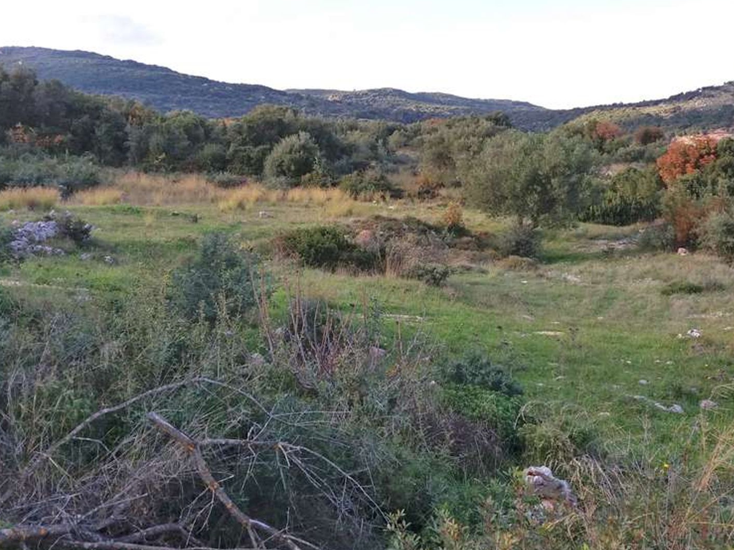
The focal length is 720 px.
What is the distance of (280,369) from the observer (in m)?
4.83

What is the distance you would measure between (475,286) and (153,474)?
10.1 meters

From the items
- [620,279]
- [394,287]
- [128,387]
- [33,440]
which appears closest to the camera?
[33,440]

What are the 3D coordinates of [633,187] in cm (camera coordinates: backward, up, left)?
(-2320, 282, -852)

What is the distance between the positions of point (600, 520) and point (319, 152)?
24522 millimetres

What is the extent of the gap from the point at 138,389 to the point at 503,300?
8705mm

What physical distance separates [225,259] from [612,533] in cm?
575

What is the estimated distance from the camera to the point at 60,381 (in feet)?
12.6

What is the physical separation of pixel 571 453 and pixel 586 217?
1821 centimetres

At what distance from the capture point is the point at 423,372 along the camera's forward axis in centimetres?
586

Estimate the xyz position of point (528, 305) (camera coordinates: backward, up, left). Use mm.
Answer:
(-11904, -494, -2640)

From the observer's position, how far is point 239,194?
19339 millimetres

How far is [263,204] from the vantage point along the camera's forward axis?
63.9 ft

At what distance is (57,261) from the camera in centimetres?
1054

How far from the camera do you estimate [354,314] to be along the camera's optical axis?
7.81 meters

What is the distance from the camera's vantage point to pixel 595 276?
48.3ft

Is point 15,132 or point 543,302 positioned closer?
point 543,302

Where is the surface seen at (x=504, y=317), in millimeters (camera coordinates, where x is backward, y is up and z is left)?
(-10761, -623, -2034)

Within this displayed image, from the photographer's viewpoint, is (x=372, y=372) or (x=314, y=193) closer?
(x=372, y=372)

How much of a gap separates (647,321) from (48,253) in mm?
9303

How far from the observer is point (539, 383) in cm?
770

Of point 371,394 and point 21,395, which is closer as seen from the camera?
point 21,395

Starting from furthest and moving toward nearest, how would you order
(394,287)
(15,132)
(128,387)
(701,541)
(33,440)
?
1. (15,132)
2. (394,287)
3. (128,387)
4. (33,440)
5. (701,541)
